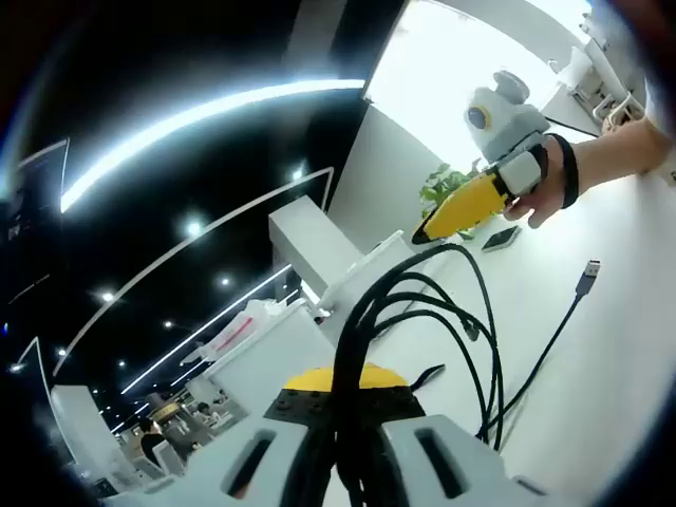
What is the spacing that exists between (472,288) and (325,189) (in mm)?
3976

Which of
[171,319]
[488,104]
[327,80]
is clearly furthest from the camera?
[171,319]

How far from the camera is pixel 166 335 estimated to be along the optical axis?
3473 mm

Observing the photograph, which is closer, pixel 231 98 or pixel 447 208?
pixel 447 208

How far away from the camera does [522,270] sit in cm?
29.2

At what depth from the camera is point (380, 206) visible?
3.585 meters

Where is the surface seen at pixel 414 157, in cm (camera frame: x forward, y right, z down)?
(261.9, 89.3, -130.4)

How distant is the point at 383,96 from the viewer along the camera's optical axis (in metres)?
2.361

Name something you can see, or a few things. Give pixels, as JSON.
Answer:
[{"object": "data cable", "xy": [423, 306]}, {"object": "tabletop", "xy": [623, 349]}]

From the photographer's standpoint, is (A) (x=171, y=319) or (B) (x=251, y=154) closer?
(B) (x=251, y=154)

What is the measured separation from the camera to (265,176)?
2.830 metres

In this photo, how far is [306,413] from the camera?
0.062 metres

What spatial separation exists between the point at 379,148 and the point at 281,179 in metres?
1.515

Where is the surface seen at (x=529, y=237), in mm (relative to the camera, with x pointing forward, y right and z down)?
(349, 384, -43)

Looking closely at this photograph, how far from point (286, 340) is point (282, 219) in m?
2.810

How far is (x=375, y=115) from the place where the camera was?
2646 mm

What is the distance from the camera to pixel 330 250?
10.427 feet

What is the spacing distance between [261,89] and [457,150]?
2128mm
